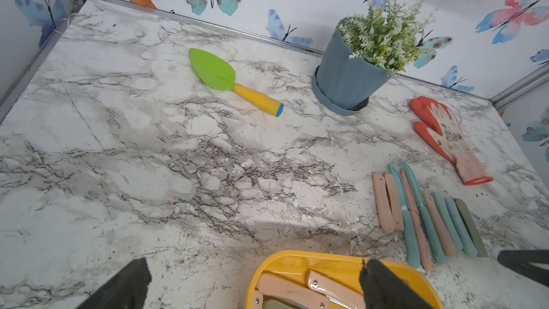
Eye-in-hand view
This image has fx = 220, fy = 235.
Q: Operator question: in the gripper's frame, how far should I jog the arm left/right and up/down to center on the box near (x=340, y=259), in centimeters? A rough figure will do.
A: 11 centimeters to the right, then 14 centimeters down.
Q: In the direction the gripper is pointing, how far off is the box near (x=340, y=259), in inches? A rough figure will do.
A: 4 inches.
